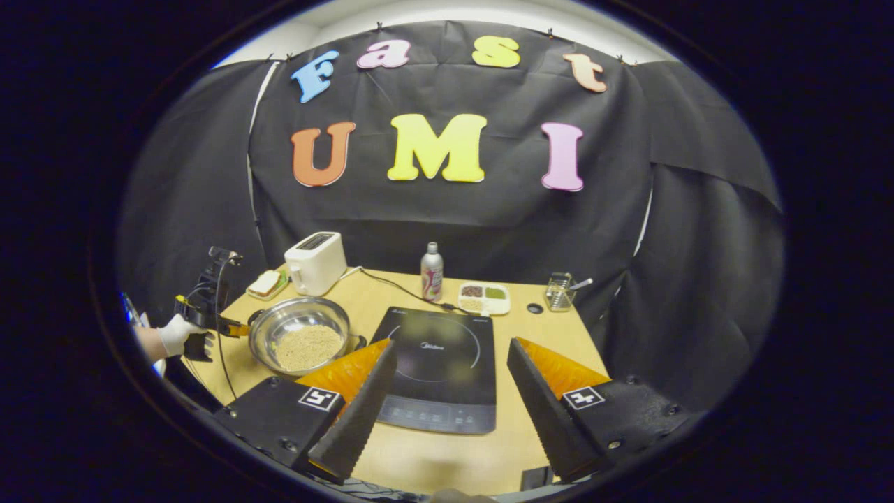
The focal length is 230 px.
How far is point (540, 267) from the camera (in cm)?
87.4
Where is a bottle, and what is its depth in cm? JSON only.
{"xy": [433, 263], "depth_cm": 63.7}
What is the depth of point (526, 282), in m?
0.911
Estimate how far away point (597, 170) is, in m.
0.679
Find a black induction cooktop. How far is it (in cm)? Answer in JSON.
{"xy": [442, 395], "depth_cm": 33.3}
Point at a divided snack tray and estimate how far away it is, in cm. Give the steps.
Position in the image: (482, 295)
Opposite edges: (458, 295), (510, 301)
Apparent size = √((510 - 458)² + (301 - 295)²) = 52 px
Actual size ≈ 16.6 cm
Depth = focal length · actual size / apparent size = 230 · 16.6 / 52 = 73.4 cm
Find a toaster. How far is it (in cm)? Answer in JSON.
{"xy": [315, 257], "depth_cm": 60.7}
